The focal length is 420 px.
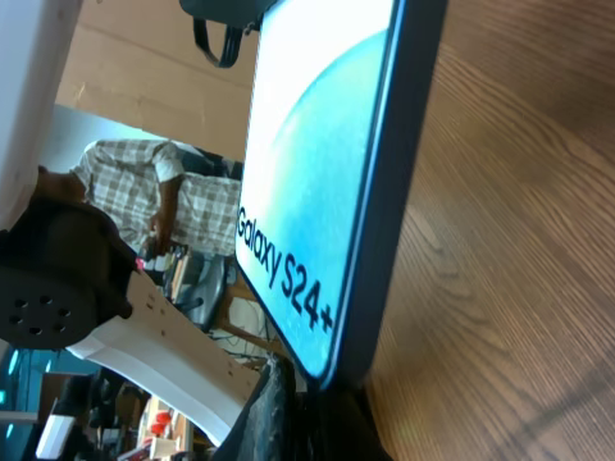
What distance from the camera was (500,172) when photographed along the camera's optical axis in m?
0.392

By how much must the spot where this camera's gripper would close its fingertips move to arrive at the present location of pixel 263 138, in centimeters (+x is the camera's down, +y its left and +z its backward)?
(-5.9, 1.3, -1.8)

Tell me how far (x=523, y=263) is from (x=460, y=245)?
0.079 meters

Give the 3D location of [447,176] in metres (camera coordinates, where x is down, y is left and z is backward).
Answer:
(-0.061, -0.157, -0.464)

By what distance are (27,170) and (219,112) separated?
0.575 meters

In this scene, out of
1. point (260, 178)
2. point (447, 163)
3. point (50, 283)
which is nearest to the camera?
point (260, 178)

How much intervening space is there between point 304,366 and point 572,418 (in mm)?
297

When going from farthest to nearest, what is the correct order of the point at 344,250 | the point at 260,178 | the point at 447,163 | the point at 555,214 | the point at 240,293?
1. the point at 240,293
2. the point at 447,163
3. the point at 555,214
4. the point at 260,178
5. the point at 344,250

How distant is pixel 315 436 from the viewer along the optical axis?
6.8cm

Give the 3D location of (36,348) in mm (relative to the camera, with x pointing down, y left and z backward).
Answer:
(78, 177, -273)

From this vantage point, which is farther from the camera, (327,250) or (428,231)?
(428,231)

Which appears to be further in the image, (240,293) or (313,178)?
(240,293)

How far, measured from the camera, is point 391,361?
48.2 centimetres

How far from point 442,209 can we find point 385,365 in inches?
7.67

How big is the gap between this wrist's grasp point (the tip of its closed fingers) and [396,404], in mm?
405

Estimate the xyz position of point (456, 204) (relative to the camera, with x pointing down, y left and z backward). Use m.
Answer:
(-0.028, -0.159, -0.440)

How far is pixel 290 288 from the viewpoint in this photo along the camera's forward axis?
8.3 cm

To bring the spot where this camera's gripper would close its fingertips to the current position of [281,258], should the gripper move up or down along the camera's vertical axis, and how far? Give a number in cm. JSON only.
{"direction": "up", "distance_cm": 2.8}

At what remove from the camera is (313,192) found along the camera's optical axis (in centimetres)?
7.6

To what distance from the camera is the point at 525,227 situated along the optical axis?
35.2 centimetres

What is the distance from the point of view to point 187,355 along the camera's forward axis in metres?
0.345

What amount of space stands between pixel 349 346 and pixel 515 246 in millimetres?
341

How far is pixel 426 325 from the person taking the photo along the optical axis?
0.440m

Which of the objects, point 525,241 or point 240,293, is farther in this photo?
point 240,293

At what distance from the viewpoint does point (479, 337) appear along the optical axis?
0.372 meters

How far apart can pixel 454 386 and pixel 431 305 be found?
0.086 meters

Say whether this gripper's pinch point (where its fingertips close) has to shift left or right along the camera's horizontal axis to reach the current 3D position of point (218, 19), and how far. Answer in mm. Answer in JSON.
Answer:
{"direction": "left", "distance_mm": 29}
